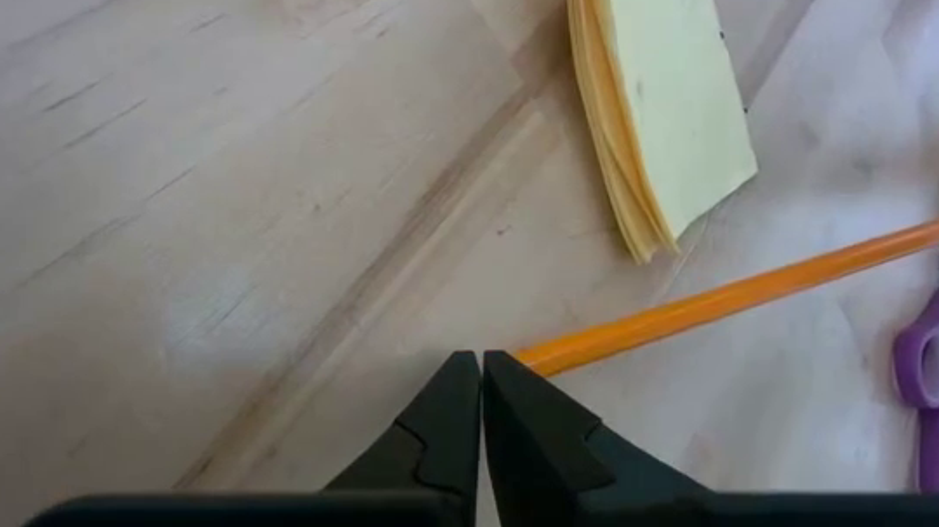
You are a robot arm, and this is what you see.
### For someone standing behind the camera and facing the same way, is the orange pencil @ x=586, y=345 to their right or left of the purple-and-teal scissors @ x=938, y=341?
left

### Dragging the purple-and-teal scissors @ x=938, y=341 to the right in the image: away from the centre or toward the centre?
away from the centre

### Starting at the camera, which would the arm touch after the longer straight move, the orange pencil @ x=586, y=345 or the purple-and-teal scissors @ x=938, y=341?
the purple-and-teal scissors

